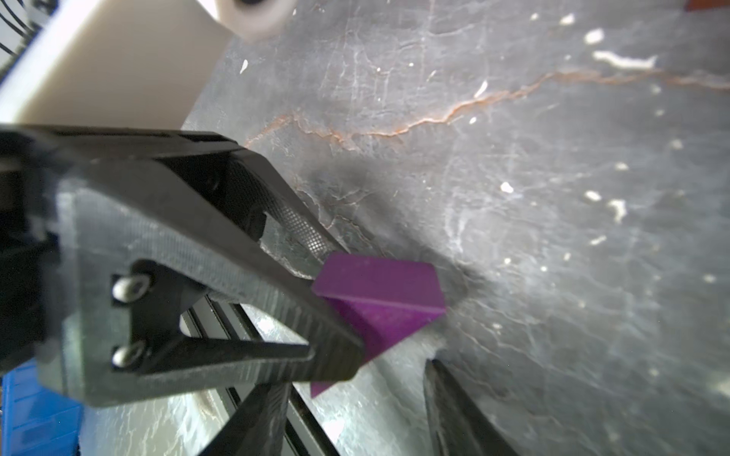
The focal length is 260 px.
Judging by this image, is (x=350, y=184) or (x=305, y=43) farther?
(x=305, y=43)

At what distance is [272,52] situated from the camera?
0.166 m

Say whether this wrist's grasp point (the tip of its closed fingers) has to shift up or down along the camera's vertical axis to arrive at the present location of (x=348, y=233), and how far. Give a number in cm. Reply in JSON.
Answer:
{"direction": "up", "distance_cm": 4.8}

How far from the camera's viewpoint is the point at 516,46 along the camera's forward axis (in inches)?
3.36

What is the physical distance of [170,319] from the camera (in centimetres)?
7.9

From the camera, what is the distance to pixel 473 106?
0.303ft

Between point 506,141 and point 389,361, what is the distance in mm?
90

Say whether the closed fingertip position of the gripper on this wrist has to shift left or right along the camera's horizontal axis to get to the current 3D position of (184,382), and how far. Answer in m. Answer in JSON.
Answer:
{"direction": "left", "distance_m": 0.050}

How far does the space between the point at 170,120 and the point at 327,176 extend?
0.220ft

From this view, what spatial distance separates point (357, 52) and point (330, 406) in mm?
162

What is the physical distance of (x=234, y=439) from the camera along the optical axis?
0.198ft

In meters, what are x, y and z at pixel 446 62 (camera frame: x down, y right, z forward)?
(-0.059, 0.035, 0.099)

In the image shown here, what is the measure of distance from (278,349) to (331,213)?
67 mm

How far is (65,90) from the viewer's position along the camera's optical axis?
0.063 m

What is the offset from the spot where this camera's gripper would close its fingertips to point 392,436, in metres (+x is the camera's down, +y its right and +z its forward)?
(0.030, 0.014, 0.010)

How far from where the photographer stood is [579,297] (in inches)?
2.88

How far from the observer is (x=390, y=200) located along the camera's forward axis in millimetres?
111

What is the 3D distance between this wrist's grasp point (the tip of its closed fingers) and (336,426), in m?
0.048

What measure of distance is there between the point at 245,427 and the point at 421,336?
0.065 metres

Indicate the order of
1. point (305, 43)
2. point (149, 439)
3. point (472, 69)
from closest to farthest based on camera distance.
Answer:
point (472, 69) < point (305, 43) < point (149, 439)

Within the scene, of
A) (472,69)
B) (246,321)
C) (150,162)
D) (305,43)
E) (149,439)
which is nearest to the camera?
(150,162)

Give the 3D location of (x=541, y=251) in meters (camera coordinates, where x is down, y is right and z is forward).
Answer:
(0.007, 0.057, 0.079)

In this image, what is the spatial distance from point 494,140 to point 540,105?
0.015m

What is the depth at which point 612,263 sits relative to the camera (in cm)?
7.0

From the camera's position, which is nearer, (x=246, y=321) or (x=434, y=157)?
(x=434, y=157)

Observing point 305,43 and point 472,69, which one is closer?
point 472,69

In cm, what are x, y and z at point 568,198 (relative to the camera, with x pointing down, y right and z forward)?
(-0.8, 6.3, 7.6)
